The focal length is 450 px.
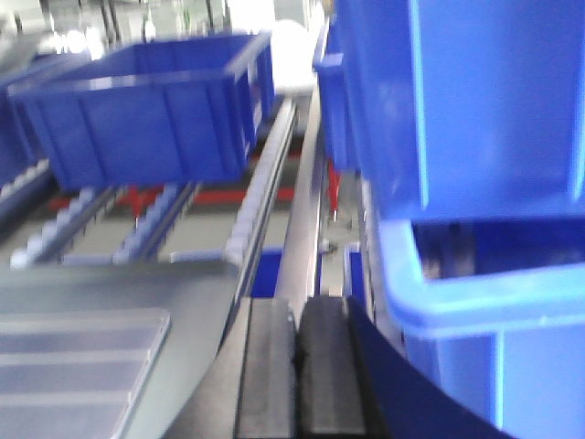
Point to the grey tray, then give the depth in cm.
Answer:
(184, 302), 42.7 cm

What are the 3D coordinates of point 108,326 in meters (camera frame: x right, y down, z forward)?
(-0.168, 0.112, 0.412)

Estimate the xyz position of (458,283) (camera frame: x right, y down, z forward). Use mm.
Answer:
(72, 35, 197)

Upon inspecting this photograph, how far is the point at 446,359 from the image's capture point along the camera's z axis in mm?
213

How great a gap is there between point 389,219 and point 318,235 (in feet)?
0.931

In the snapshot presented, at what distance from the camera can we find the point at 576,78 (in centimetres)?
20.0

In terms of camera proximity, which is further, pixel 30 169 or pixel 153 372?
pixel 30 169

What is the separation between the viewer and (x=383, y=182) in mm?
241

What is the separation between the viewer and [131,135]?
0.689 m

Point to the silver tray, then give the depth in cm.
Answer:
(73,358), 38.2 cm

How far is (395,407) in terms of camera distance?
0.222ft

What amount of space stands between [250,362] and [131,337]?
0.348 meters

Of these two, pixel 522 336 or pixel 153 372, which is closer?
pixel 522 336

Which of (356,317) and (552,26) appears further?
(552,26)

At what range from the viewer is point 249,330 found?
0.095m

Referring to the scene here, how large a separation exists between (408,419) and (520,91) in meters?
0.185

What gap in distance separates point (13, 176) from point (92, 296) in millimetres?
397

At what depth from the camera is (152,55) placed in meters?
0.985

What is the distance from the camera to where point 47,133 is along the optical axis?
2.319 ft
